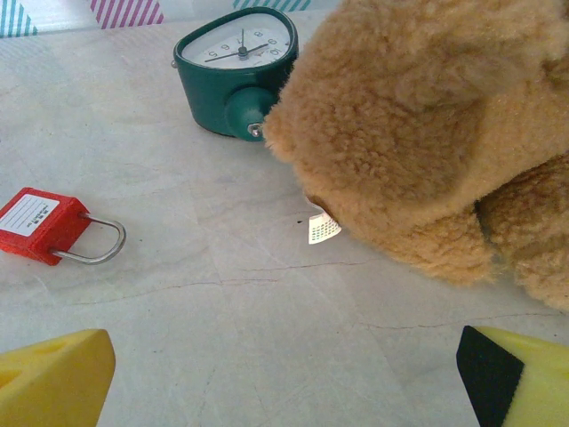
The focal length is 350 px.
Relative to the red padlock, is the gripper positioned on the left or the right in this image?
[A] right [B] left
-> A
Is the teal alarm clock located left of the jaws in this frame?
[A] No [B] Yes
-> B
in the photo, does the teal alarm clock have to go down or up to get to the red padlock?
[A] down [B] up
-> A
